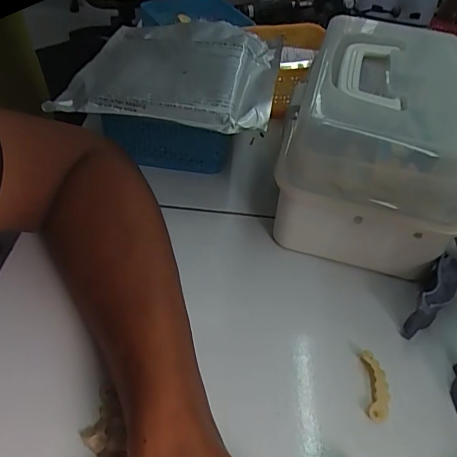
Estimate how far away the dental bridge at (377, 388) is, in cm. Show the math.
Edge pixels: (370, 352), (380, 421)
True size ≈ 4.8 cm
Size in the image = √((380 - 370)² + (421 - 352)²) = 70 px
Focal length ≈ 440 px
Depth = focal length · true size / size in the image = 440 · 4.8 / 70 = 30.2 cm
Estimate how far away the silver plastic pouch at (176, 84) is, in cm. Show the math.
Edge pixels: (45, 102), (266, 130)
True size ≈ 22.1 cm
Size in the image = √((266 - 45)² + (130 - 102)²) = 223 px
Depth = focal length · true size / size in the image = 440 · 22.1 / 223 = 43.6 cm
